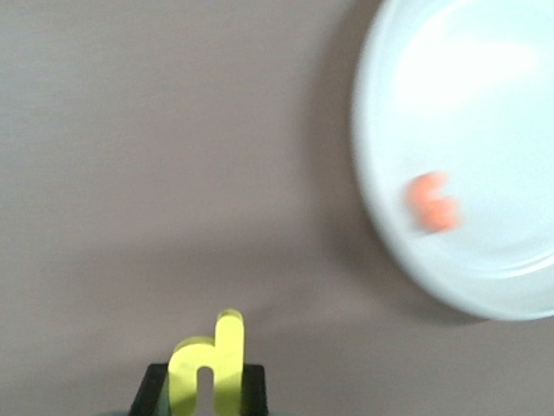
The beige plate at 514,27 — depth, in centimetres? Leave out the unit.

26.4

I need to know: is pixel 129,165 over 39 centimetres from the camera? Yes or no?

No.

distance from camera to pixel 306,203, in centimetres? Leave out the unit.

24.1

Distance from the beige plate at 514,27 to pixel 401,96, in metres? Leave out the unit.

0.077

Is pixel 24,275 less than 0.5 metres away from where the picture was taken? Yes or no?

Yes.

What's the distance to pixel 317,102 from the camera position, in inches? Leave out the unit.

9.4

